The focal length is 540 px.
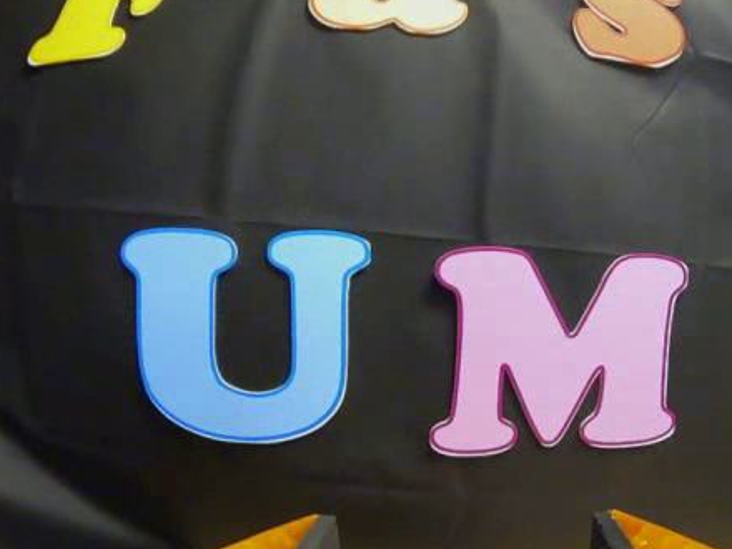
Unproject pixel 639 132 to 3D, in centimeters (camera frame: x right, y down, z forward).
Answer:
(39.7, -24.6, 70.0)

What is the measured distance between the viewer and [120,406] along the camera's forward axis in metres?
0.707

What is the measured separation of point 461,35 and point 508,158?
23.1 centimetres

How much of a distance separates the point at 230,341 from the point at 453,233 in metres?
0.328

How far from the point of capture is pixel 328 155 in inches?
27.17

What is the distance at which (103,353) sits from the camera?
2.297 ft

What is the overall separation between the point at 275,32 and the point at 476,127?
0.336m

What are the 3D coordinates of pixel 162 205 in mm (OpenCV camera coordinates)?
(-279, -104, 687)

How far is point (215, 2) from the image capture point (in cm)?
70.7

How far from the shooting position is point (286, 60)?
0.703 meters

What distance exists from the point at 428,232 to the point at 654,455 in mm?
495

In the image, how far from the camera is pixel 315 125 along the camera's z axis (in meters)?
0.694

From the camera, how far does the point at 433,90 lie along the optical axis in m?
0.702

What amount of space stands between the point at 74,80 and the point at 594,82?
31.63 inches

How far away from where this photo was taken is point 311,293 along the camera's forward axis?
672 millimetres

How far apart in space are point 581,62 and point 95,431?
3.190ft

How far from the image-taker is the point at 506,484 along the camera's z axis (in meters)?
0.675

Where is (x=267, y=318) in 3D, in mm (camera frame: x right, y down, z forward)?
(-128, 62, 677)
